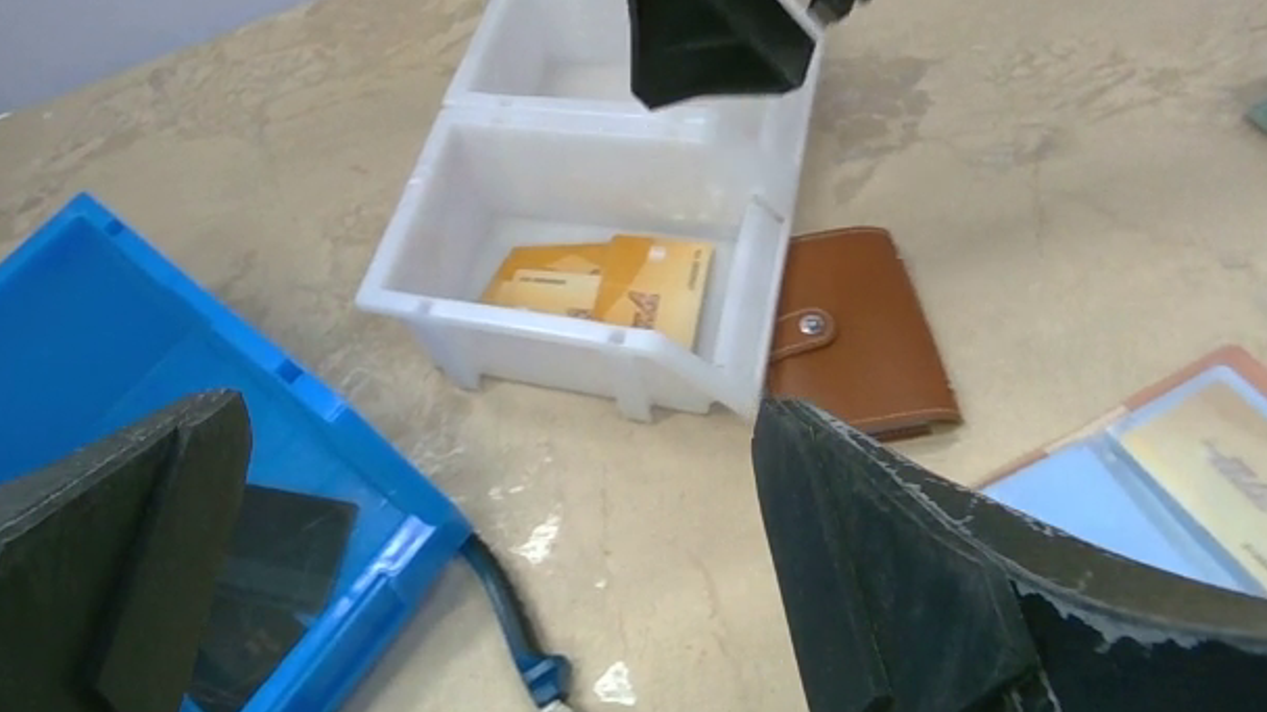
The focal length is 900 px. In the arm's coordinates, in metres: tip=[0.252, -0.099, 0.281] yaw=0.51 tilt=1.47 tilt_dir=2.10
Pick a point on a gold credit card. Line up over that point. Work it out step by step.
Gold credit card: pixel (1265, 497)
Where the gripper would land: (666, 707)
Gap right in the image ≈ 0.243 m
Gap up in the image ≈ 0.064 m
Image right, in the arm's axes = (cos(yaw), sin(yaw)) = (cos(0.51), sin(0.51)) = (0.873, 0.488)
Image up, in the arm's axes = (-sin(yaw), cos(yaw)) = (-0.488, 0.873)
Move = gap right × image right + gap up × image up = 0.243 × (0.873, 0.488) + 0.064 × (-0.488, 0.873) = (0.181, 0.174) m
New position = tip + move = (0.252, -0.099) + (0.181, 0.174) = (0.433, 0.075) m
Distance to move = √(0.181² + 0.174²) = 0.251 m
Already lined up (within 0.02 m)? 0.251 ≥ 0.02, so no
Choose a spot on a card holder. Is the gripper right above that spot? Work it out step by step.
Card holder: pixel (854, 362)
Where the gripper would land: (666, 707)
Gap right in the image ≈ 0.099 m
Gap up in the image ≈ 0.136 m
Image right, in the arm's axes = (cos(yaw), sin(yaw)) = (cos(0.51), sin(0.51)) = (0.873, 0.488)
Image up, in the arm's axes = (-sin(yaw), cos(yaw)) = (-0.488, 0.873)
Move = gap right × image right + gap up × image up = 0.099 × (0.873, 0.488) + 0.136 × (-0.488, 0.873) = (0.020, 0.167) m
New position = tip + move = (0.252, -0.099) + (0.020, 0.167) = (0.272, 0.068) m
Distance to move = √(0.020² + 0.167²) = 0.168 m
Lined up (within 0.02 m)? 0.168 ≥ 0.02, so no
